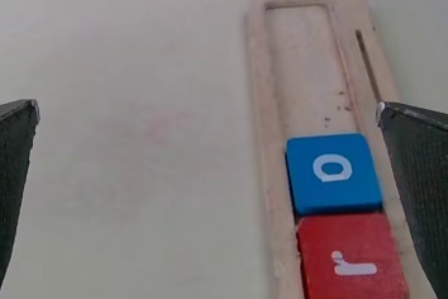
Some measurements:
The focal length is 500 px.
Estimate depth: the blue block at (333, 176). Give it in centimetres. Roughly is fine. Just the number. 18
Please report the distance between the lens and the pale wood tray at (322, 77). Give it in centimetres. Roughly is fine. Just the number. 22
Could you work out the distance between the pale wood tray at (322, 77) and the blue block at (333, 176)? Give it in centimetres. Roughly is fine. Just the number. 5
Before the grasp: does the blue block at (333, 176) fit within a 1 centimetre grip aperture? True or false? False.
